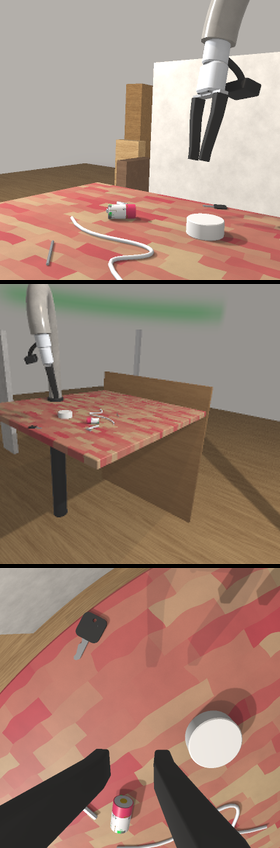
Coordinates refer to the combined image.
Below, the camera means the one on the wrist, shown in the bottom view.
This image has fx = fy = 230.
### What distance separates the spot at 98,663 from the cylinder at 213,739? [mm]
~144 millimetres.

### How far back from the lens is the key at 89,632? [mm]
~222 millimetres.

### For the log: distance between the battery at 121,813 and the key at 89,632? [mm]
~214 millimetres.

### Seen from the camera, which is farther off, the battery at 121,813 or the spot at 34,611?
The spot at 34,611.

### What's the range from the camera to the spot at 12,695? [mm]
~248 millimetres.

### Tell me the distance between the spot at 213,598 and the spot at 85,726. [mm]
~198 millimetres.

